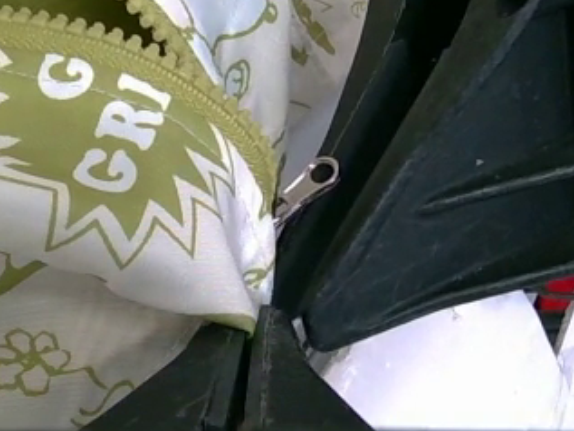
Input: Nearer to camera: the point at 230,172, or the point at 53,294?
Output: the point at 230,172
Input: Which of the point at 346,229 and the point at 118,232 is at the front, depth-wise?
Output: the point at 118,232
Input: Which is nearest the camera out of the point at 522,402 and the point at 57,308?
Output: the point at 57,308
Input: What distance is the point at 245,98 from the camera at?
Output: roughly 164 millimeters
